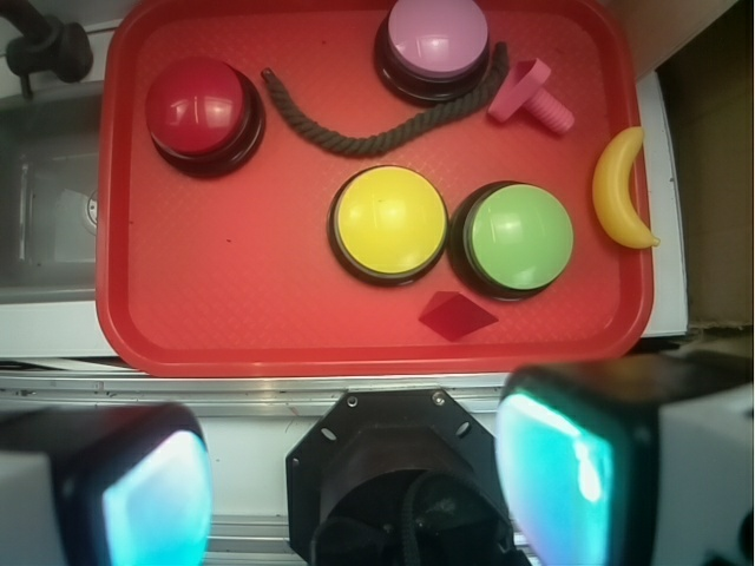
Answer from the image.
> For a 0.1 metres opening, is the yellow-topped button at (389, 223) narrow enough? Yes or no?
Yes
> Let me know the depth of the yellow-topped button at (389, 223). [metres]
The camera is 0.262 metres from the yellow-topped button at (389, 223).
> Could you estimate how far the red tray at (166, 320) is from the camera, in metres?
Estimated at 0.292 metres.
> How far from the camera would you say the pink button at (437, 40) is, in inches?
Depth: 10.2 inches.
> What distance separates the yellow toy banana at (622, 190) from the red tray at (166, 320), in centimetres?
That's roughly 34.7 centimetres.
